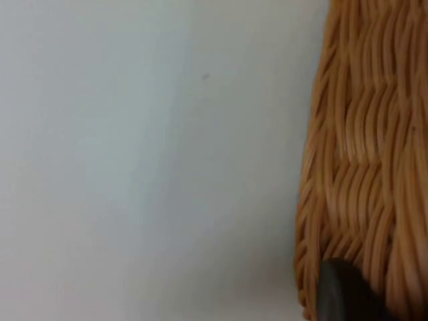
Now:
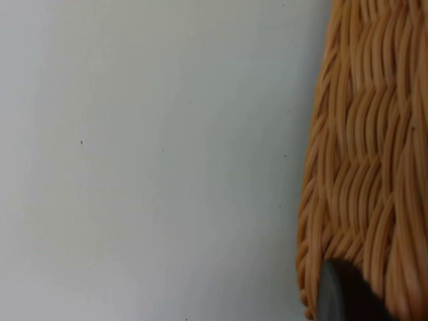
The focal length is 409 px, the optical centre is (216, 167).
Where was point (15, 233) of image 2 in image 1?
out of view
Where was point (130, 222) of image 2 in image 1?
out of view
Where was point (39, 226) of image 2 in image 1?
out of view
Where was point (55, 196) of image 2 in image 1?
out of view
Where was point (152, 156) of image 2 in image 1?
out of view
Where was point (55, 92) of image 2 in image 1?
out of view
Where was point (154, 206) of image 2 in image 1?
out of view
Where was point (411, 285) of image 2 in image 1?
on the gripper
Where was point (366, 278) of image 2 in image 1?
on the gripper
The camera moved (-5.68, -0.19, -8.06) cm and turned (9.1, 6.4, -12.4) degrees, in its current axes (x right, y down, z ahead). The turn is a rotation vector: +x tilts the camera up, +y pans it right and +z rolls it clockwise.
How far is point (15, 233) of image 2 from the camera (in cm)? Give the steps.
In image 1: out of view, so can't triangulate
Depth by eye: about 15.6 cm
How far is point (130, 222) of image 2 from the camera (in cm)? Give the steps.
In image 1: out of view, so can't triangulate
Depth by eye: about 18.3 cm
